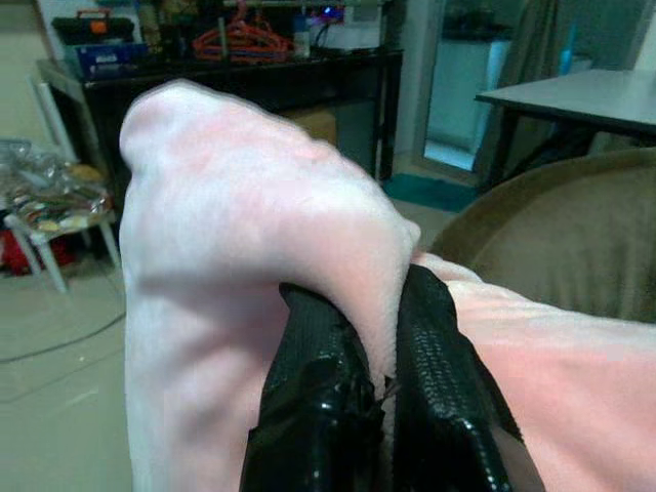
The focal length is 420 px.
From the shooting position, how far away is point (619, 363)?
106 mm

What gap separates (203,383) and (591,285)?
641mm

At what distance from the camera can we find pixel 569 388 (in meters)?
0.104

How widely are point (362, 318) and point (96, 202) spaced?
1498 millimetres

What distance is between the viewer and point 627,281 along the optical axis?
59.8cm

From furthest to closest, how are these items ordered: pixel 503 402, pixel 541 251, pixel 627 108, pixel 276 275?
pixel 627 108 > pixel 541 251 > pixel 276 275 > pixel 503 402

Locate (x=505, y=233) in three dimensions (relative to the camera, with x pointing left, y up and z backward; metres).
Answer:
(-0.250, 0.015, -0.596)

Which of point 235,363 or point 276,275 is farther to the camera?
point 235,363

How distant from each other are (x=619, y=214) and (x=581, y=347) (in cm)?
59.8

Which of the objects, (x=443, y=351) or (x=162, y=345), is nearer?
(x=443, y=351)

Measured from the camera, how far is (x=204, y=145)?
0.132m

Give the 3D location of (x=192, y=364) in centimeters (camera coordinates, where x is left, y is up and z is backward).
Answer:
(3.8, -3.4, -11.6)

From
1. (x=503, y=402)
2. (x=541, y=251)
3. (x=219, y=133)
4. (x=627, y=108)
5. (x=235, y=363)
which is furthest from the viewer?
(x=627, y=108)

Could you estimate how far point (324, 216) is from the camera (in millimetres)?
75

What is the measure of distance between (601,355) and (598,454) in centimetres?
2.6

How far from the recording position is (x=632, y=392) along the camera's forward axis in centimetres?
10.1

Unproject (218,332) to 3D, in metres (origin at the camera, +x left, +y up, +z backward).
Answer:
(0.029, -0.023, -0.110)

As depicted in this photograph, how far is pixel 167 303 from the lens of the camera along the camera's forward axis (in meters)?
0.119

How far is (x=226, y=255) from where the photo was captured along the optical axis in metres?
0.089

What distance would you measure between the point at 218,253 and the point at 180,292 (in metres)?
0.028

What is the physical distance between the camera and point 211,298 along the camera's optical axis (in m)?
0.104
